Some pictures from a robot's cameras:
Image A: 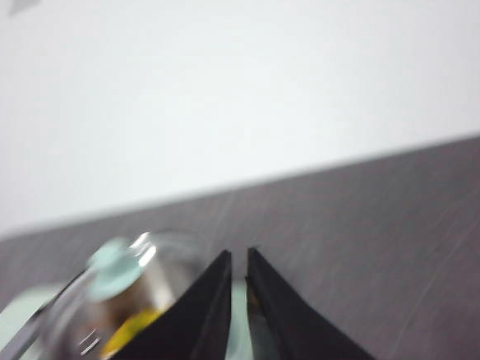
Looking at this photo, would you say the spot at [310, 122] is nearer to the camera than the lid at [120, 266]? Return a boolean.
False
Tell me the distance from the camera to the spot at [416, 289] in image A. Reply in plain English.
Seen from the camera, the spot at [416, 289] in image A lies at a depth of 16.4 inches.
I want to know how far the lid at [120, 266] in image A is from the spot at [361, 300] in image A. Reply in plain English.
Measured point to point, the lid at [120, 266] in image A and the spot at [361, 300] in image A are 10.7 inches apart.
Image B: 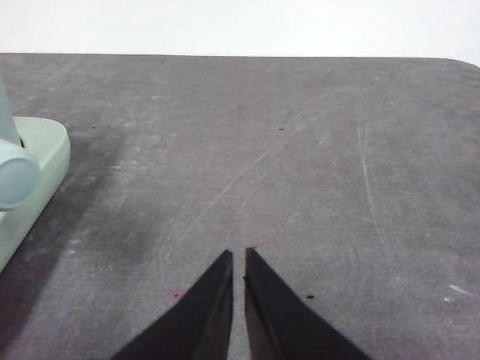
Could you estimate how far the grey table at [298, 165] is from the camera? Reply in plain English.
The grey table at [298, 165] lies at roughly 15.0 inches from the camera.
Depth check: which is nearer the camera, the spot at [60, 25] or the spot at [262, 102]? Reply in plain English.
Comparing how far the spot at [60, 25] and the spot at [262, 102] are from the camera, the nearer is the spot at [262, 102].
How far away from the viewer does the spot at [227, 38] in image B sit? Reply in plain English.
The camera sees the spot at [227, 38] in image B at a depth of 26.0 inches.
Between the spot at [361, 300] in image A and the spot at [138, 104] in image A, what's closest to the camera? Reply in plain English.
Of the spot at [361, 300] in image A and the spot at [138, 104] in image A, nearest the camera position is the spot at [361, 300] in image A.
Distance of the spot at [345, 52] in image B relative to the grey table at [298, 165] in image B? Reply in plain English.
distance from the grey table at [298, 165] in image B to the spot at [345, 52] in image B is roughly 15.2 inches
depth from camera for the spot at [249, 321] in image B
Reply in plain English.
The distance from the camera to the spot at [249, 321] in image B comes out to 4.3 inches.
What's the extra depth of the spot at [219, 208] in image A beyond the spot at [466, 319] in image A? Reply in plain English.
Seen from the camera, the spot at [219, 208] in image A lies further off than the spot at [466, 319] in image A by about 14.9 inches.
